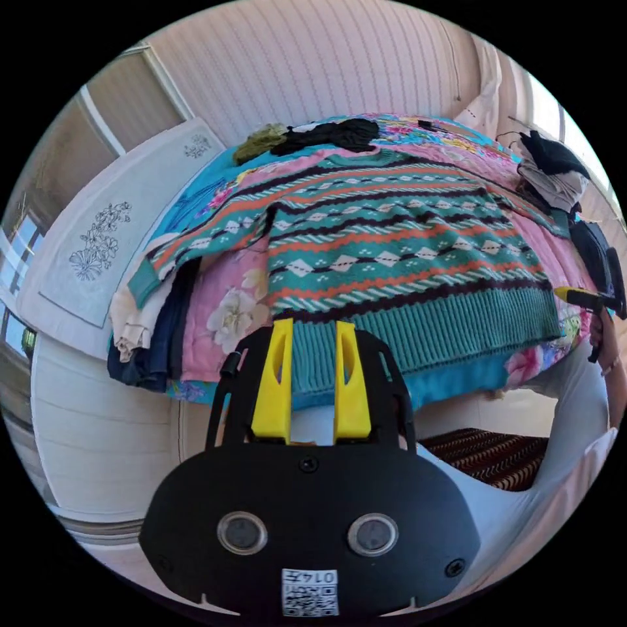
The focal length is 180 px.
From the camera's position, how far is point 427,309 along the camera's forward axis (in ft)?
0.78

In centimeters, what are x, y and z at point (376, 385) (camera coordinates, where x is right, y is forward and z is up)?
(2.7, 7.7, -2.9)

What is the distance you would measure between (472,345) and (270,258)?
0.36 metres

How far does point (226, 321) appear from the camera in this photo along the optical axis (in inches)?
12.21

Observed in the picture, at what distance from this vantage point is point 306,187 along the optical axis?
16.12 inches

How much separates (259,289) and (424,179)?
50.4 cm

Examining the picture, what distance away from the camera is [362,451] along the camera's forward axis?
4.9cm

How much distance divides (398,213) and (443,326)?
23.6cm

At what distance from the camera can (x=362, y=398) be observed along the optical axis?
0.07 meters

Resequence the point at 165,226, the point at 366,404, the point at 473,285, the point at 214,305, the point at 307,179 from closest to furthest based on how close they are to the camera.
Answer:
the point at 366,404 < the point at 473,285 < the point at 214,305 < the point at 307,179 < the point at 165,226

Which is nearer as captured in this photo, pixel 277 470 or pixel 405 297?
pixel 277 470

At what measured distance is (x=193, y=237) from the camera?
0.28 m

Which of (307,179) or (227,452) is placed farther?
(307,179)

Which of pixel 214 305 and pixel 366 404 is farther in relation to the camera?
pixel 214 305

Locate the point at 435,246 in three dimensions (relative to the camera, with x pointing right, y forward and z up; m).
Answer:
(0.210, 0.268, 0.129)

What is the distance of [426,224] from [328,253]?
20.2 cm

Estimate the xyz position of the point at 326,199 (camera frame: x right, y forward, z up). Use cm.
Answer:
(2.3, 37.3, 28.0)

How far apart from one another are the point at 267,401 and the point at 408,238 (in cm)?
33.3

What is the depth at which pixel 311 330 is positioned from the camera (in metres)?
0.26

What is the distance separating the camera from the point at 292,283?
0.29 m

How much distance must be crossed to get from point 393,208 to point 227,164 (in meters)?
1.21

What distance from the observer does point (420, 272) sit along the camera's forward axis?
25.7 cm

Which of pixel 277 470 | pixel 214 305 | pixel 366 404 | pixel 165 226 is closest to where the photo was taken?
pixel 277 470
